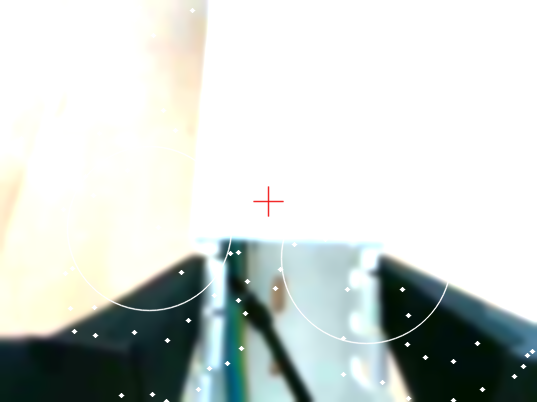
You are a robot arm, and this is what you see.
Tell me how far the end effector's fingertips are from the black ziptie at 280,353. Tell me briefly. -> My estimate: 3.5 cm.
